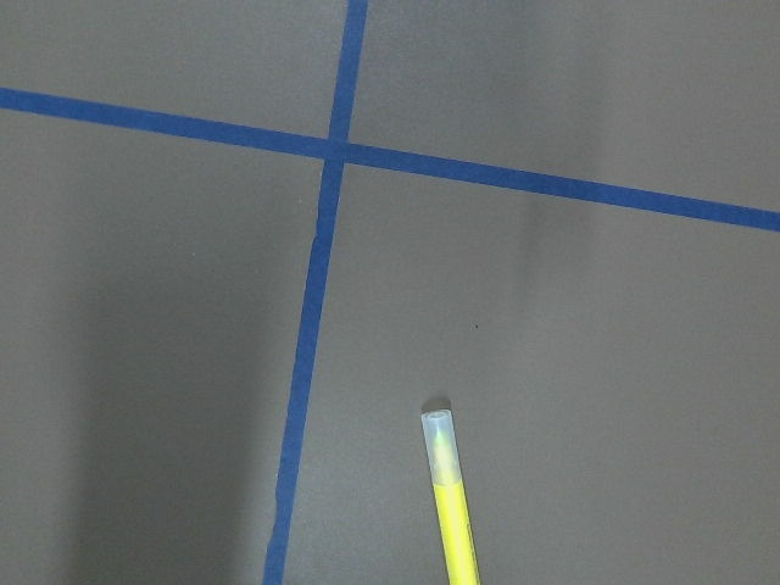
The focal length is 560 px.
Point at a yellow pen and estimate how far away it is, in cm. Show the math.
Pixel: (436, 423)
Opposite edges: (435, 501), (465, 496)
Apparent size = √((465 - 435)² + (501 - 496)²) = 30 px
True size ≈ 1.6 cm
Depth = focal length · true size / apparent size = 560 · 1.6 / 30 = 29.9 cm
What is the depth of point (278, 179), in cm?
28.4
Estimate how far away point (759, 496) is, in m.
0.308
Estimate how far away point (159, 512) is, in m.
0.289
